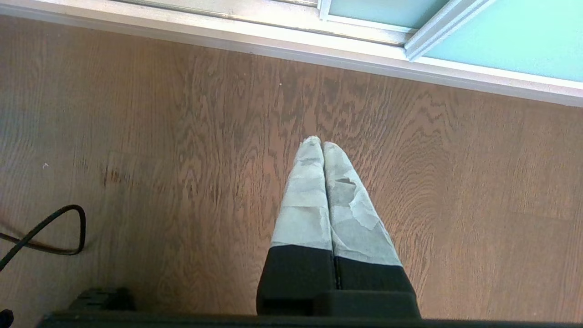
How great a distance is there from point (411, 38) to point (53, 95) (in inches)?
26.15

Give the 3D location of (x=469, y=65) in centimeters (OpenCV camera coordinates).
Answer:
(28.8, -16.3, 47.1)

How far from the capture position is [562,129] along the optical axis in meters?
0.57

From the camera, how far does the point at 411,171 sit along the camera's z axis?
57.6cm

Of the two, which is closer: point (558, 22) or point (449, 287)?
point (558, 22)

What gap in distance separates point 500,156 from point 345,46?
0.38 m

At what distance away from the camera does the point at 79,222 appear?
1.895 feet

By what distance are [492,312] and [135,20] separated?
0.88m

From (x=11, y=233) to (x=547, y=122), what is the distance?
1091 mm

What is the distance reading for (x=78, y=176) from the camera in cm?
57.2

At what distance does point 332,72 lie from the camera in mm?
562

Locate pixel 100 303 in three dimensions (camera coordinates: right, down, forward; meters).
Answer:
(-0.352, 0.254, 0.530)

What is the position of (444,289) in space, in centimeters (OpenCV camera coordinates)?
(31.1, 25.4, 59.2)

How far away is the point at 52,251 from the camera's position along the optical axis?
58.0 centimetres

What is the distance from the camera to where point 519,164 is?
577 millimetres

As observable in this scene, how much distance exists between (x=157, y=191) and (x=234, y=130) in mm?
196

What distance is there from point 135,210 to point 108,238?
0.266 ft

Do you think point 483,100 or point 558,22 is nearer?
point 558,22

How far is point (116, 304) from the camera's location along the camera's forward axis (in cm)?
55.3

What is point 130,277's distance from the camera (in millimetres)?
585
